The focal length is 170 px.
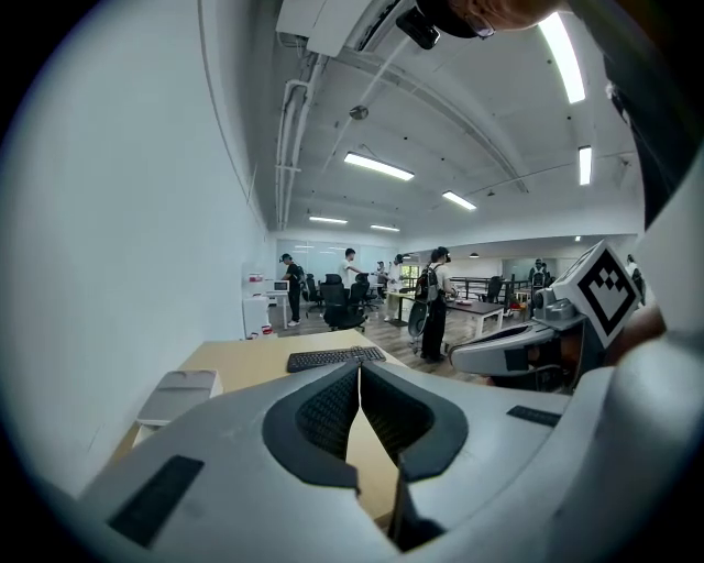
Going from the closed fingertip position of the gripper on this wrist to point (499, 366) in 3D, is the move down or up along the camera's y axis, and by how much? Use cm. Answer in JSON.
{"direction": "down", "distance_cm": 2.1}

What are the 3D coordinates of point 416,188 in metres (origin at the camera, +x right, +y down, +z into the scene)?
(1.670, -2.532, 4.093)

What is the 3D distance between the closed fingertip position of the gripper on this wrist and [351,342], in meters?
0.884

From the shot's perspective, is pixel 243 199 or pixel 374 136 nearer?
pixel 243 199

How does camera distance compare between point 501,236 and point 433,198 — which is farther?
point 433,198

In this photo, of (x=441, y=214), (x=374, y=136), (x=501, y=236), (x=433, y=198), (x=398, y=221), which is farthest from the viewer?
(x=398, y=221)

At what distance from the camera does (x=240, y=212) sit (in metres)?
1.579

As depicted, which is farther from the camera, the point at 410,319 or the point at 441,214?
the point at 441,214

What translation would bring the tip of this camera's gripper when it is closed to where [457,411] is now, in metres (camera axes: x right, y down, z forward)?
(0.032, -0.002, -0.061)

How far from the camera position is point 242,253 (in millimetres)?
1824

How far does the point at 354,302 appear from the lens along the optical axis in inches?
114.95

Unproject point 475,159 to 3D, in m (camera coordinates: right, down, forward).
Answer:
(2.444, -2.455, 2.495)

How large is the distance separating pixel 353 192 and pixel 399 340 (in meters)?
4.201

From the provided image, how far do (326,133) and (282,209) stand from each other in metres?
1.959

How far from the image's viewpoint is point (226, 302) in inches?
48.38

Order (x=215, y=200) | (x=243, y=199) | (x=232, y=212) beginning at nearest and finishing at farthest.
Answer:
1. (x=215, y=200)
2. (x=232, y=212)
3. (x=243, y=199)

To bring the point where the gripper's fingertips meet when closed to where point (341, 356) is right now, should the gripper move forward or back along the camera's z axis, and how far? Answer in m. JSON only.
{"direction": "forward", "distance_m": 0.611}

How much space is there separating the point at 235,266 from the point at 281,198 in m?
2.034

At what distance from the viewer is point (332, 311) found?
238.0cm

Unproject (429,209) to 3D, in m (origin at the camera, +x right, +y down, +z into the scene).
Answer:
(2.610, -2.508, 5.337)

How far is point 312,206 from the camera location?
5.054 meters

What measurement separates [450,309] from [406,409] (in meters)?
2.187

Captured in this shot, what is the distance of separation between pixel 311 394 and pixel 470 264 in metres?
6.229

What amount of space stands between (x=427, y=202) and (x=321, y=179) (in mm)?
3349

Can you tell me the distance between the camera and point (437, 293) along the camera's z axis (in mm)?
1824

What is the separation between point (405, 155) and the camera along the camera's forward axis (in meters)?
2.820

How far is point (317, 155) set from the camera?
2.912m
